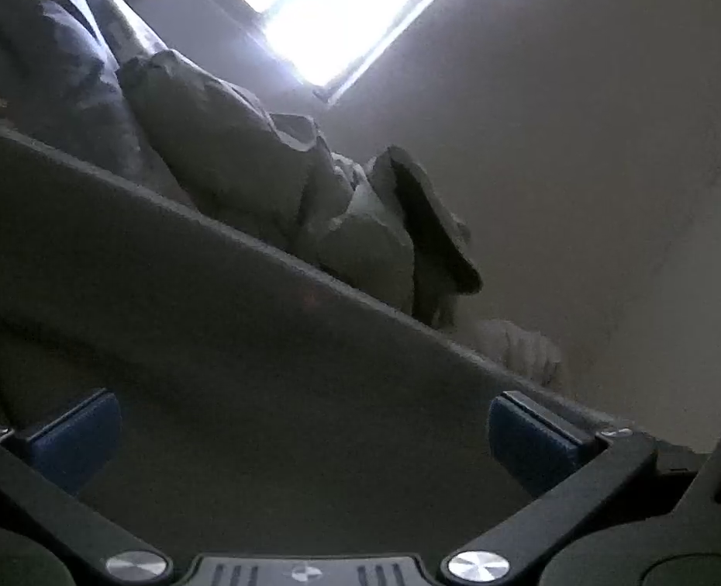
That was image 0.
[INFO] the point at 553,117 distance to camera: 1.4 m
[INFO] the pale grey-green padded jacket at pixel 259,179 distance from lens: 0.7 m
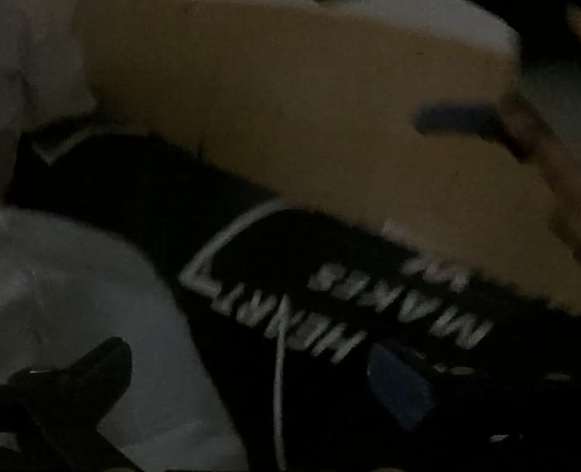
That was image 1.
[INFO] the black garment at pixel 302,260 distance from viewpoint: 0.4 m
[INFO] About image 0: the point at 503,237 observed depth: 1.5 m
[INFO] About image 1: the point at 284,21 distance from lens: 0.7 m
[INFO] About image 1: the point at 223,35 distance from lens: 0.7 m
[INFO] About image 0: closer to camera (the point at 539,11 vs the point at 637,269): The point at 539,11
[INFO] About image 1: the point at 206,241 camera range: 0.5 m
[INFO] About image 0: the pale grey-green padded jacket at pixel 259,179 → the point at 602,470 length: 0.7 m
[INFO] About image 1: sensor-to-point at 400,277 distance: 0.4 m
